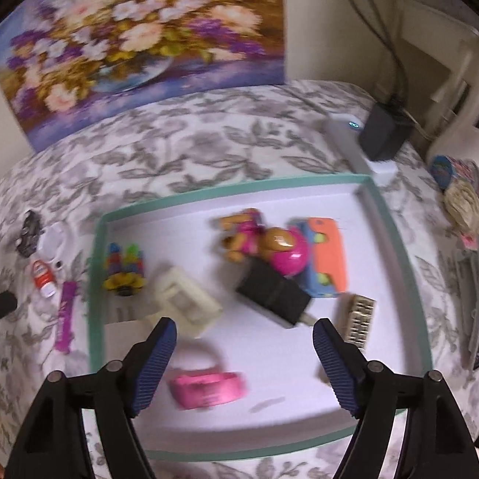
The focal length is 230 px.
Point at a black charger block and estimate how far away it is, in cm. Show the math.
Location: (271, 291)
Endpoints: (244, 273), (304, 312)
Size in pixels = sqrt((304 - 244)^2 + (312 - 273)^2) = 72 px
Actual size: about 5.0 cm
Depth = focal length * actual size / size in pixels = 230 * 5.0 / 72 = 16.0 cm
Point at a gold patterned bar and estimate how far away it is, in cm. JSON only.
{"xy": [357, 320], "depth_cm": 16.4}
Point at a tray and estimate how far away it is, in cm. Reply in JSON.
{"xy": [400, 265], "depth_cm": 18.0}
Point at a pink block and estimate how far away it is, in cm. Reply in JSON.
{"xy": [207, 388], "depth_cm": 15.1}
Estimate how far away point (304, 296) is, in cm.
15.3
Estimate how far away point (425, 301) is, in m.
0.18
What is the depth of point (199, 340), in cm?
18.1
